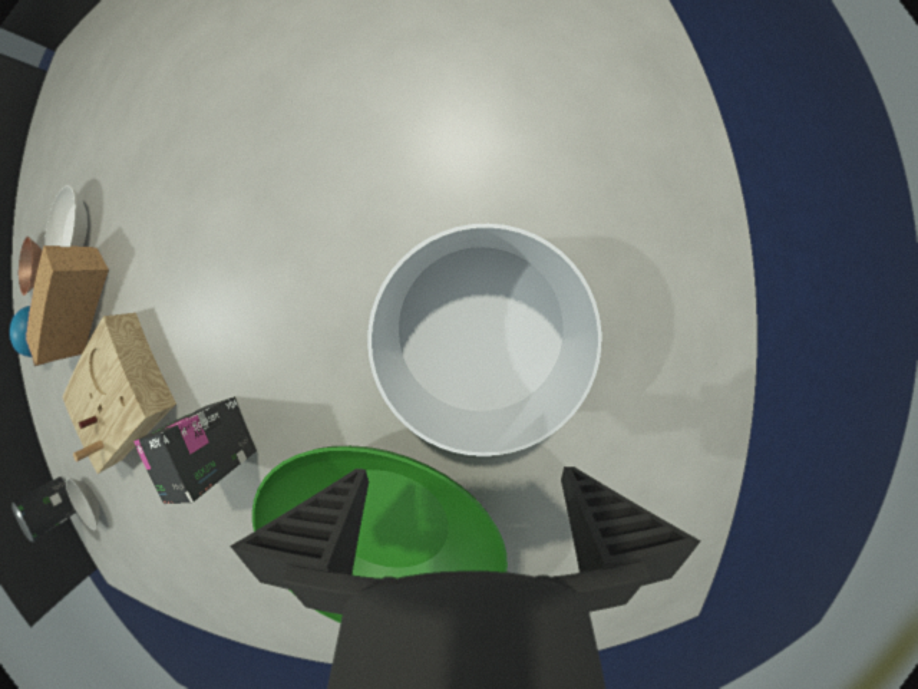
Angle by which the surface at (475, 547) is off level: 47 degrees
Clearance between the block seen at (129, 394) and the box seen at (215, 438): 40 millimetres
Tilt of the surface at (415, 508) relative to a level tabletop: 0 degrees
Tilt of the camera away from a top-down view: 9 degrees
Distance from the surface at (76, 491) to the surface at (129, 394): 355 millimetres
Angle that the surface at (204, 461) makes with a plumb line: 0 degrees
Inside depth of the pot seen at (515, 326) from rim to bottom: 56 millimetres
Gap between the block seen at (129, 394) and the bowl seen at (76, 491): 134 millimetres
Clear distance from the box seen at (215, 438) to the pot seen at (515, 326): 138 millimetres
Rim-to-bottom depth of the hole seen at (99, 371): 4 millimetres
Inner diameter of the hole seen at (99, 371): 42 millimetres
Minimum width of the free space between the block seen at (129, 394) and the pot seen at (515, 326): 213 millimetres
